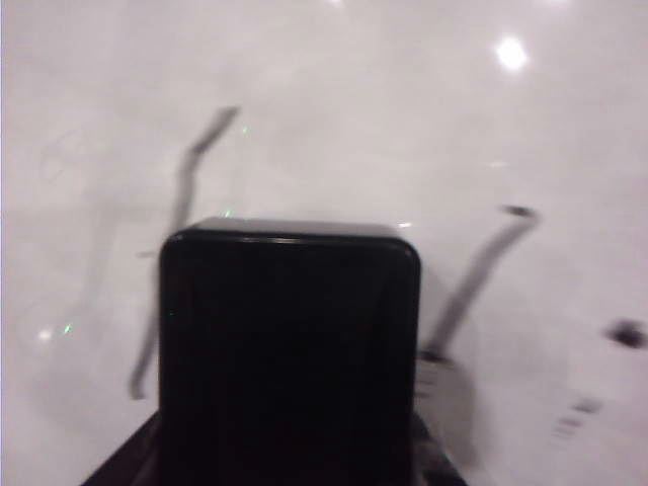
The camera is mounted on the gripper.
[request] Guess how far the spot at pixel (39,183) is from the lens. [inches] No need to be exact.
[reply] 5
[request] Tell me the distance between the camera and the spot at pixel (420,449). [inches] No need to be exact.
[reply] 4
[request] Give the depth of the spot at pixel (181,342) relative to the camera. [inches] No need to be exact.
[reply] 4
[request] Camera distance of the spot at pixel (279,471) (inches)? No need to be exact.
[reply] 4
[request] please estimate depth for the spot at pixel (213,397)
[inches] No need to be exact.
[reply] 4
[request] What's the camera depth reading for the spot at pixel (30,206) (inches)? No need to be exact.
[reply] 5
